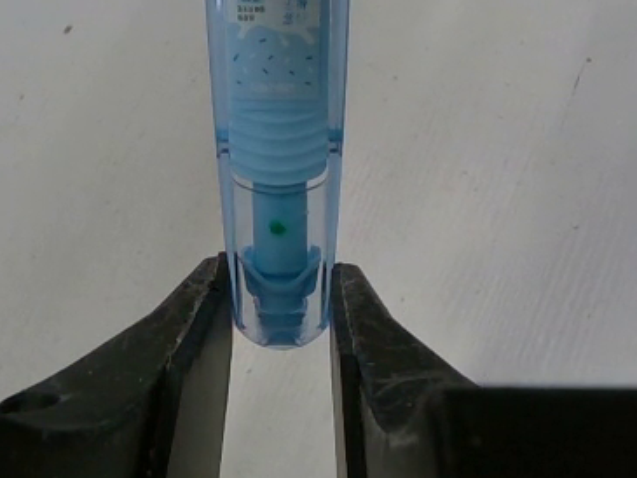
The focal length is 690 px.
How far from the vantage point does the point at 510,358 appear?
1.006ft

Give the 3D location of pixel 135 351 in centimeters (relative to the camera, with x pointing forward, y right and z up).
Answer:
(9.5, -2.5, -1.5)

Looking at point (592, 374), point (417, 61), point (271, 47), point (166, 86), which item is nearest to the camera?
point (271, 47)

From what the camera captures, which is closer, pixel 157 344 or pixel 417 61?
pixel 157 344

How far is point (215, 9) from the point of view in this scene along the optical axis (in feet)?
0.407

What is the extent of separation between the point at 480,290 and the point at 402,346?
23.1cm

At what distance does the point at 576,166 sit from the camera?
12.87 inches

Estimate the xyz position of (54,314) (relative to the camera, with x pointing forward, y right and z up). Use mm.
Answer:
(380, -146, -42)

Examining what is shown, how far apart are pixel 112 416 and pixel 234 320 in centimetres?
7.8

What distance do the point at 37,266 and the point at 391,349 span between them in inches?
13.54

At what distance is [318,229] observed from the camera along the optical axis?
14.0 centimetres

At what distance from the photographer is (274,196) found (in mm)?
133

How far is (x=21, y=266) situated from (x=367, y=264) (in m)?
0.205

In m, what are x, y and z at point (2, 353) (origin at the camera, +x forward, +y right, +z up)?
(0.381, -0.176, -0.063)

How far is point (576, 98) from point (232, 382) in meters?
0.220

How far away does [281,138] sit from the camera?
12.9cm

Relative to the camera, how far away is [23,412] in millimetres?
71

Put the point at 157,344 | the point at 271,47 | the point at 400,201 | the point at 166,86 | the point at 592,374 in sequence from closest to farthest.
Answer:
the point at 157,344
the point at 271,47
the point at 592,374
the point at 400,201
the point at 166,86

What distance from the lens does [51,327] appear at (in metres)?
0.378

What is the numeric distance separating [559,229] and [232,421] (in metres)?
0.178

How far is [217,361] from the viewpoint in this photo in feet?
0.402

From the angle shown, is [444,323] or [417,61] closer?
[444,323]

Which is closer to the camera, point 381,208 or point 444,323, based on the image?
point 444,323
